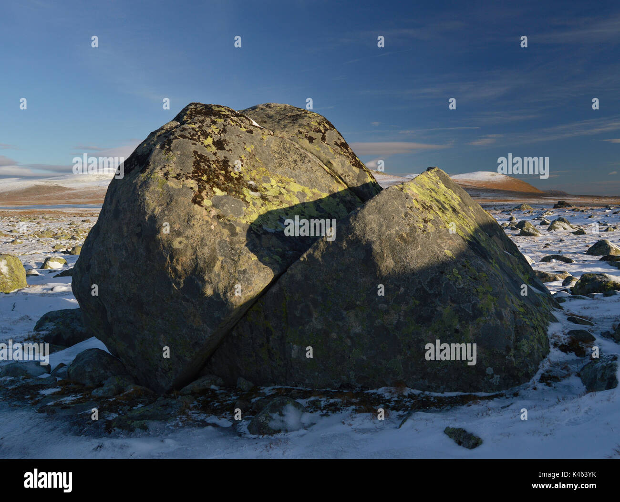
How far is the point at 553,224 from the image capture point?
2281 cm

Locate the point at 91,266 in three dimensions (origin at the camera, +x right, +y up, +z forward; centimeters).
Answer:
(-317, -23, 597)

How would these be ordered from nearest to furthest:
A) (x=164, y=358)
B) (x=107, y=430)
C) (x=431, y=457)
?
(x=431, y=457)
(x=107, y=430)
(x=164, y=358)

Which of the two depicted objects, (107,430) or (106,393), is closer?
(107,430)

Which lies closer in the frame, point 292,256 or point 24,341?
point 292,256

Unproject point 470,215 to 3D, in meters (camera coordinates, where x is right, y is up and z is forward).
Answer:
(2.73, 0.61, 6.95)

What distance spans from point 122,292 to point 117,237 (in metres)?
0.75

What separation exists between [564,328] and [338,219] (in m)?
3.77

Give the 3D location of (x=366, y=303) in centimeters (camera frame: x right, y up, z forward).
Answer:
(68, -64, 499)

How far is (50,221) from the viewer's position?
147ft

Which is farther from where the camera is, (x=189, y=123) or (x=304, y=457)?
(x=189, y=123)

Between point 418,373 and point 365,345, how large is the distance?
71 centimetres

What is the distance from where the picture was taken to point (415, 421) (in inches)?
165

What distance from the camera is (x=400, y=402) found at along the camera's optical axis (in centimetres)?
475

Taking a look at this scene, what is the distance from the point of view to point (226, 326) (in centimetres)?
530

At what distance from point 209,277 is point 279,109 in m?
4.53

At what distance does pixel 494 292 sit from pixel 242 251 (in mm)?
3162

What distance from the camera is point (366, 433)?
4.16 metres

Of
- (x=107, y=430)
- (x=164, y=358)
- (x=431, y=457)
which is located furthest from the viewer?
(x=164, y=358)

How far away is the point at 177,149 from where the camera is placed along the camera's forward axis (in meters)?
5.74

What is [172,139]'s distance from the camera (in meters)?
5.86

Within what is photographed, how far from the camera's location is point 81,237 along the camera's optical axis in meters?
27.4

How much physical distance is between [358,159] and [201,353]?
14.0 ft
